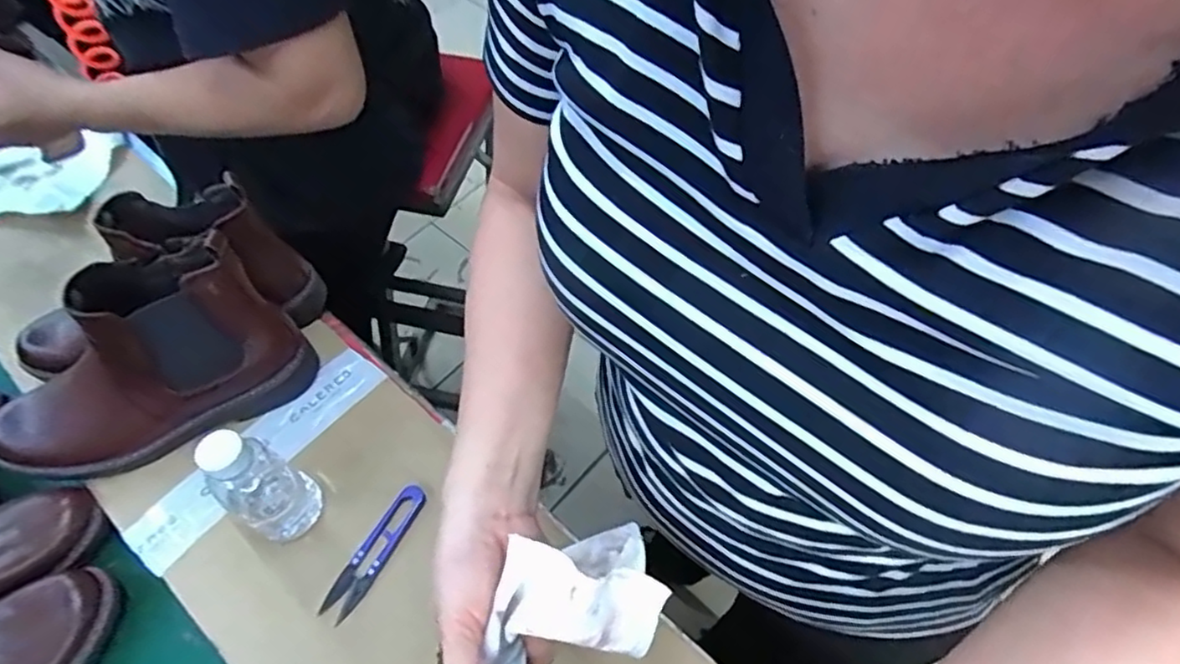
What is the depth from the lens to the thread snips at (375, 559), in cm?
54.4
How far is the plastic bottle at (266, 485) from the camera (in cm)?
51.0
